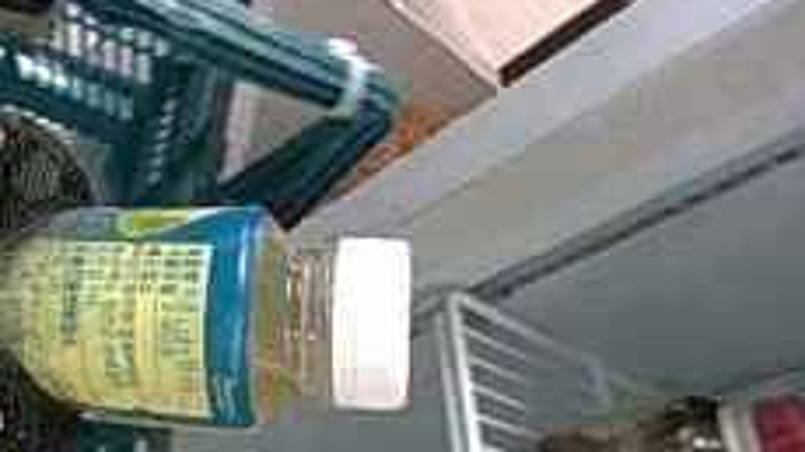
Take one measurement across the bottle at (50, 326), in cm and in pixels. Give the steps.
Actual size ≈ 4.2 cm
Edge pixels: (50, 218), (50, 390)
Apparent size = 390 - 218 = 172 px
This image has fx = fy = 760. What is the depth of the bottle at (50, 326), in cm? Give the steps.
Depth = focal length × actual size / apparent size = 760 × 4.2 / 172 = 18.6 cm
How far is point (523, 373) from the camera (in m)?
0.482
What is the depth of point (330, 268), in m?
0.182
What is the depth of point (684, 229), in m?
0.398
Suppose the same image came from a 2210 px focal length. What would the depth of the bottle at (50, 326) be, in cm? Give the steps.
Depth = focal length × actual size / apparent size = 2210 × 4.2 / 172 = 54.0 cm
